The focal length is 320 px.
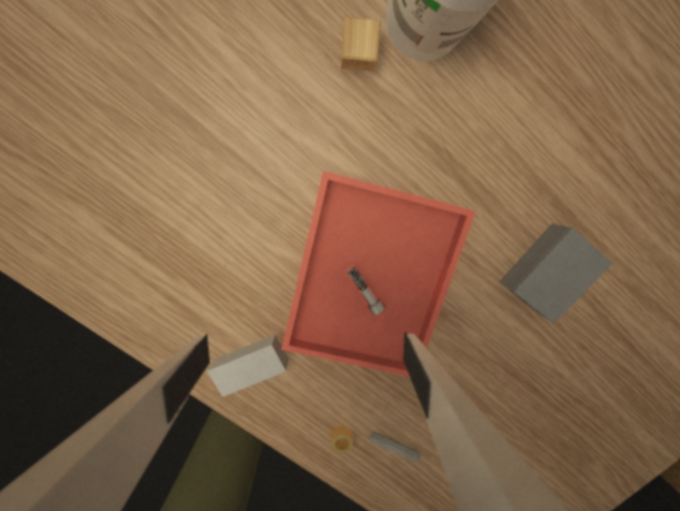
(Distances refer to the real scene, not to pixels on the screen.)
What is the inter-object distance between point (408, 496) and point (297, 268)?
0.255 m

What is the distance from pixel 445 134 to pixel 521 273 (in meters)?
0.119

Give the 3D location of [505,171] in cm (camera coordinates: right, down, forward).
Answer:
(12.4, -6.3, 23.6)

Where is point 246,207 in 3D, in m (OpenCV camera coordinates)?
(-0.071, -0.036, 0.239)

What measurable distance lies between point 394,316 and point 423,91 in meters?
0.170

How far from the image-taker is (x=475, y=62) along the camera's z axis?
218 millimetres

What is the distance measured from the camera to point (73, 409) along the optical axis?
132.6 centimetres

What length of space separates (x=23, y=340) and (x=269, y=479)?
1.166 m

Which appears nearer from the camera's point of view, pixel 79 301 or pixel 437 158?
pixel 437 158

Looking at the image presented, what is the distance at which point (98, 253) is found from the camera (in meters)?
0.245

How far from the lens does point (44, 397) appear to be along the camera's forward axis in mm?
1310

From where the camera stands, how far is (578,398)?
28.7 cm

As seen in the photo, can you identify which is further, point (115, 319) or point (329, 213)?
point (115, 319)

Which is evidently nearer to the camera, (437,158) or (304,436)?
(437,158)

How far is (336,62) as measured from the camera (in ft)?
0.709

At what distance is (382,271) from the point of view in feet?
0.821

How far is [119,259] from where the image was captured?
0.808 feet
